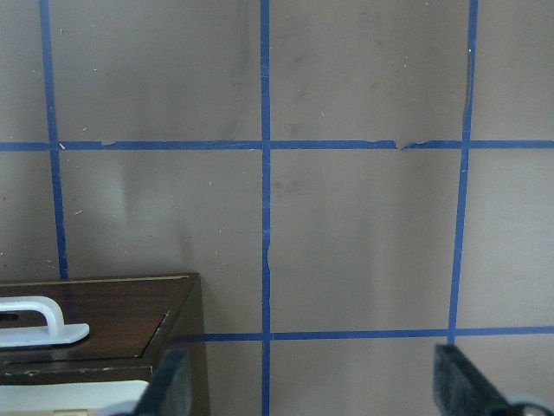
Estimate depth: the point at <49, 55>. 44.6 cm
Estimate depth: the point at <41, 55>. 44.5 cm
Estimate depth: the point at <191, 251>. 48.6 cm
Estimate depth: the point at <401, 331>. 51.2 cm
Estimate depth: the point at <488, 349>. 52.0 cm
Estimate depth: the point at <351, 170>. 47.8 cm
